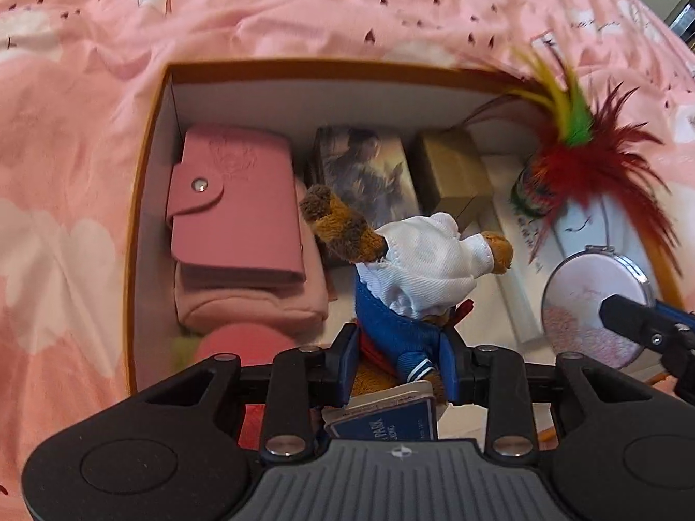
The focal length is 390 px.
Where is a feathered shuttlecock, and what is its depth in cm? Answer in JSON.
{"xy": [583, 160], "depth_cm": 24.1}
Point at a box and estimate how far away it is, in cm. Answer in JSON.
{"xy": [448, 172], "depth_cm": 26.5}
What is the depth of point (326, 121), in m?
0.248
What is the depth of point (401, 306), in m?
0.127
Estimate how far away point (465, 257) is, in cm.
13.2
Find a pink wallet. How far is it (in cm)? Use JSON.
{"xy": [233, 214], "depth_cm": 19.9}
